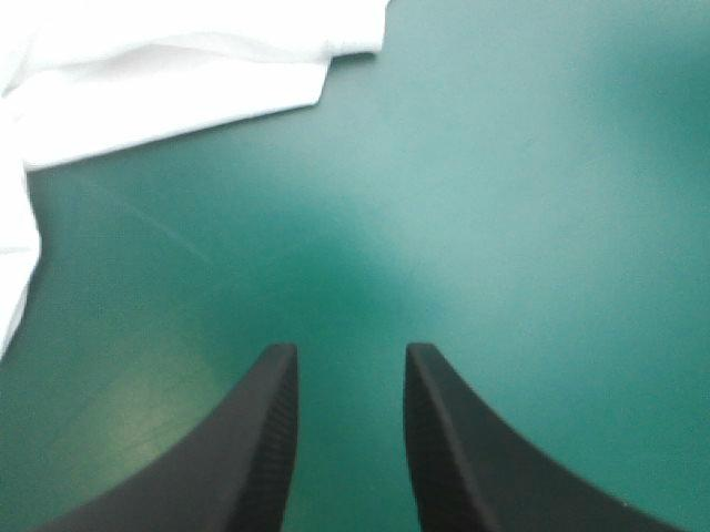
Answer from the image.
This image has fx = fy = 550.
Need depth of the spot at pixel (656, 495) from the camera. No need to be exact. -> About 9 inches.
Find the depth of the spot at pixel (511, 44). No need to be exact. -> About 9 inches.
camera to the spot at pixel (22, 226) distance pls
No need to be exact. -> About 8 inches.
